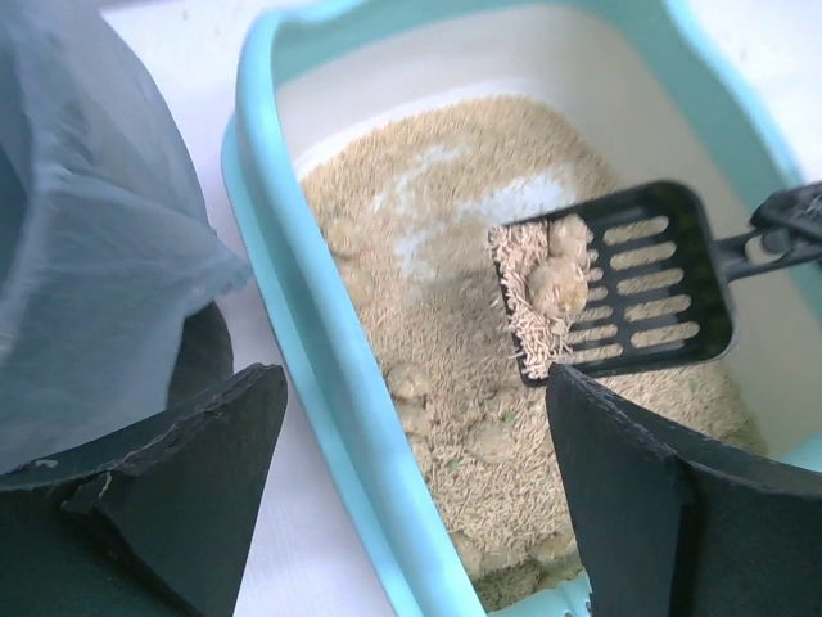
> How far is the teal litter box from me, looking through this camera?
14.4 in.
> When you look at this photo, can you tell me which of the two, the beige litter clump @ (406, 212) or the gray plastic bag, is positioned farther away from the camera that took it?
The beige litter clump.
